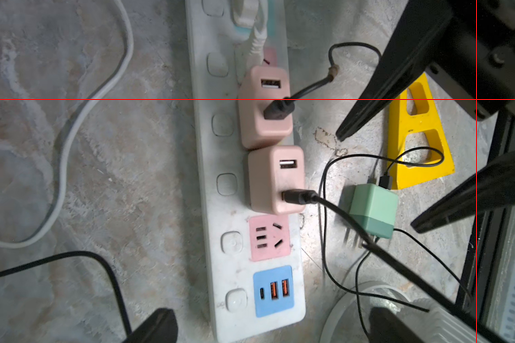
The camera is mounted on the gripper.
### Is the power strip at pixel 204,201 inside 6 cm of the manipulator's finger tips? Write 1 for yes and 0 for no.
0

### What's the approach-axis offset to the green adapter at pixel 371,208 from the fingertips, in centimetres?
13

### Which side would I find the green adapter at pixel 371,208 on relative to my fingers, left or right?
right

